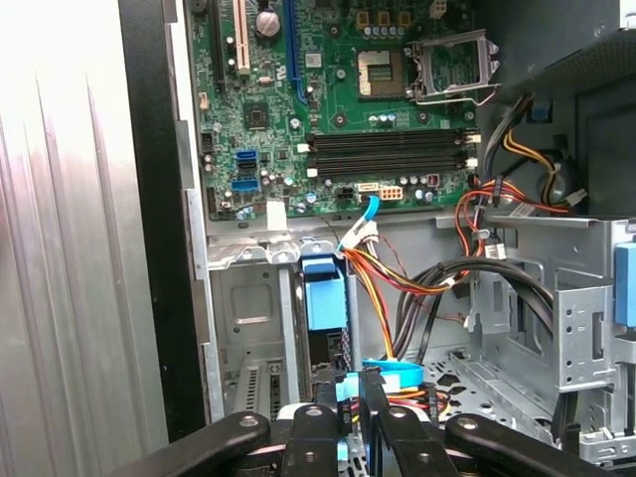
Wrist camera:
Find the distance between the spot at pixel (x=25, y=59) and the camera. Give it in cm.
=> 32.8cm
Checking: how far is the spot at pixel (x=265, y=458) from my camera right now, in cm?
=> 10.2cm
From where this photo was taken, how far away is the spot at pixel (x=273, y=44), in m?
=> 0.337m
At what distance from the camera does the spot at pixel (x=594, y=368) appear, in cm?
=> 23.2cm
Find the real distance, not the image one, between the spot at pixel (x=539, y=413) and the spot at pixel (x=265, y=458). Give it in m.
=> 0.257m
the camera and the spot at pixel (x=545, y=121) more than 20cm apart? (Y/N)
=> Y
